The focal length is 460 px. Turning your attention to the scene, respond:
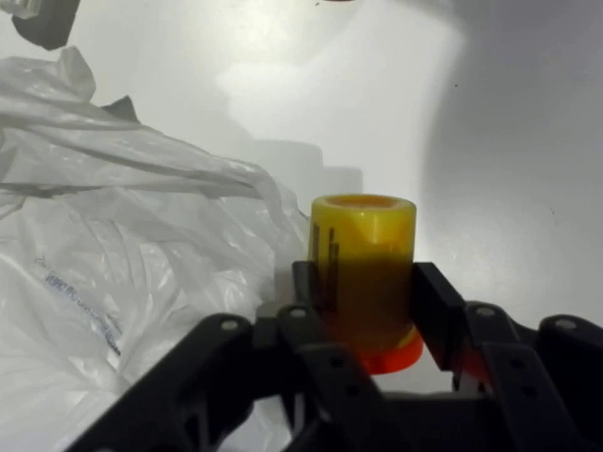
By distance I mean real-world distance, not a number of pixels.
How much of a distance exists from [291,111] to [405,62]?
65 mm

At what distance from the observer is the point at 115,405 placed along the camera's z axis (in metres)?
0.089

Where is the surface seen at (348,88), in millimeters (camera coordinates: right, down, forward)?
(25, -73, 247)

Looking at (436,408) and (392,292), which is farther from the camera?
(392,292)

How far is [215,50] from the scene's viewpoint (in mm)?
245

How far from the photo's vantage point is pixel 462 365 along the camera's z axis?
12.6 cm

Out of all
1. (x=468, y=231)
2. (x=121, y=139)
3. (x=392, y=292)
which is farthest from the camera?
(x=468, y=231)

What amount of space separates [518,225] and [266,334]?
0.618ft

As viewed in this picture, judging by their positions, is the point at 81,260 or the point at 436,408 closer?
the point at 436,408

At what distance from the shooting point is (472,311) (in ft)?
0.425

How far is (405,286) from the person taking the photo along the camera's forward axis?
15.9 cm

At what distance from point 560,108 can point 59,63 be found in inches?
10.55

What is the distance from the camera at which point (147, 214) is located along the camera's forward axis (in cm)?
23.7

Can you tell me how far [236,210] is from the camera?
0.247 meters

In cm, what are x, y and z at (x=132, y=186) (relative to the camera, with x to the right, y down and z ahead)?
(-8.8, -2.1, 23.4)

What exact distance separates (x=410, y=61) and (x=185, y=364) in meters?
0.203

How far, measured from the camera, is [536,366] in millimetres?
98
